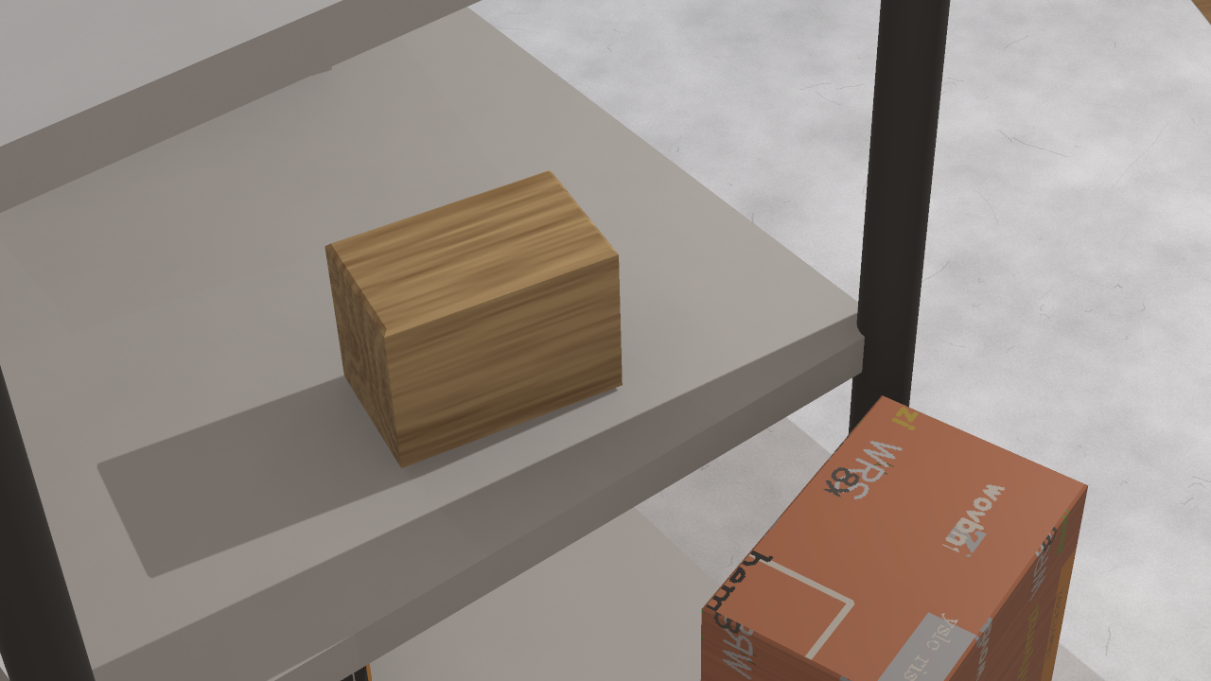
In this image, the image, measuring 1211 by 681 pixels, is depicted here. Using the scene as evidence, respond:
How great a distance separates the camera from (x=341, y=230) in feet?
2.111

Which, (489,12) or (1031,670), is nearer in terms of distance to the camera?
(1031,670)

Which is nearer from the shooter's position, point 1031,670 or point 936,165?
point 1031,670

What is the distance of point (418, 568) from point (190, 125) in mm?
171

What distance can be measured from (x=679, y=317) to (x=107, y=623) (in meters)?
0.183

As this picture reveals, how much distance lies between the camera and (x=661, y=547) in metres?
0.784

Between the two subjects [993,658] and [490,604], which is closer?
[993,658]

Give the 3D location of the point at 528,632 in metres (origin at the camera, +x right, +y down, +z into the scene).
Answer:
(-0.027, 0.104, 0.756)

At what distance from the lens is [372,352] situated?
55.3cm

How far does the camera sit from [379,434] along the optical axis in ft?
1.900

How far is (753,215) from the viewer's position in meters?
0.945

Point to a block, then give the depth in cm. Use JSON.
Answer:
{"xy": [477, 316], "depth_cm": 54.6}

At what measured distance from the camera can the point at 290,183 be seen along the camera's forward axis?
2.169ft

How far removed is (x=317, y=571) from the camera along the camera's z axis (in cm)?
54.3

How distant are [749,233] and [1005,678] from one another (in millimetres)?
152

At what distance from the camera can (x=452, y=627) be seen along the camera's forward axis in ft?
2.490

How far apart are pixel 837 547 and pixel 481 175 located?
0.177 metres

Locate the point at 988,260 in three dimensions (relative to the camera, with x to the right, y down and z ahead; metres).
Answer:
(0.165, -0.035, 0.919)
